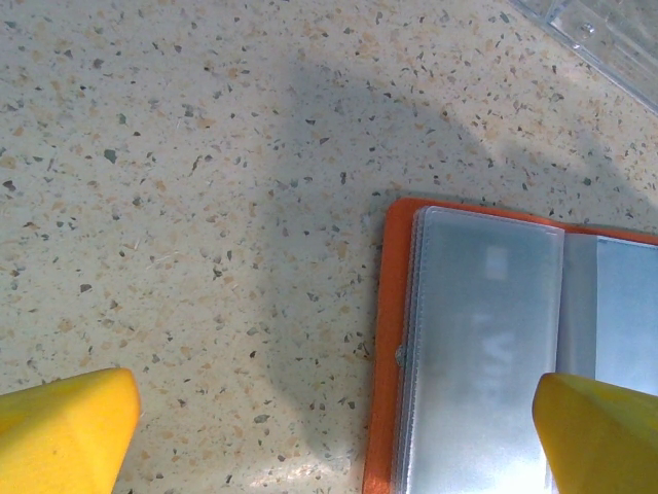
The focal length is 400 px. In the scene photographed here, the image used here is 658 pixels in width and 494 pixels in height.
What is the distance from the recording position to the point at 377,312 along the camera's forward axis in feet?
0.434

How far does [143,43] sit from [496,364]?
6.06 inches

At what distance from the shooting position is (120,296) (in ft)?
0.386

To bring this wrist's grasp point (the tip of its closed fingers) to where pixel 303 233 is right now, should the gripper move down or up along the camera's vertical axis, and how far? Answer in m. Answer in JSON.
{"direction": "up", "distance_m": 0.039}

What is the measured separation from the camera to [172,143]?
0.125 m

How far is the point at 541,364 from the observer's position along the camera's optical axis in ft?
0.449

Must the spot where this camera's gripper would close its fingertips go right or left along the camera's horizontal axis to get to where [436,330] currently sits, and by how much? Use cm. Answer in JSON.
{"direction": "right", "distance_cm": 3.3}

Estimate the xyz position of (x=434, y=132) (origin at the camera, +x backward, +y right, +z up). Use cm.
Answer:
(-14.8, 3.9, 4.2)

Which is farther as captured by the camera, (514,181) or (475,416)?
(514,181)

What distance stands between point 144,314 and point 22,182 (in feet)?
0.168

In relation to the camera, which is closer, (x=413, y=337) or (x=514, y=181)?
(x=413, y=337)

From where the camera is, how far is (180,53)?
0.128m

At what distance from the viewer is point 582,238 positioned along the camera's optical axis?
0.481ft

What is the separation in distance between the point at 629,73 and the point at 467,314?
0.137m

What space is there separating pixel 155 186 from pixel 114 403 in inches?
2.56

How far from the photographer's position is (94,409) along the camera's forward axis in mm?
77

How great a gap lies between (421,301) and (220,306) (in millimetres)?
63

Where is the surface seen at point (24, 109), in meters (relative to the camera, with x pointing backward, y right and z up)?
(-0.116, -0.089, 0.040)

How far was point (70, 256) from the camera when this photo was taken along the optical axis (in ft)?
0.379

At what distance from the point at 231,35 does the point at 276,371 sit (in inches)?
4.37

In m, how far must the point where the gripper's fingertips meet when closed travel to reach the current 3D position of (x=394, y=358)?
0.041

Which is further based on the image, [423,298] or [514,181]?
[514,181]

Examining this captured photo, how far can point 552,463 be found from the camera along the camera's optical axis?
0.087 metres

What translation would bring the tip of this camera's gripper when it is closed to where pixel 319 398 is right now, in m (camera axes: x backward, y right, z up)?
(-0.036, -0.004, -0.015)

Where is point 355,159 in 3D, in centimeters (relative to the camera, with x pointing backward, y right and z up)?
(-13.9, 0.9, 3.0)
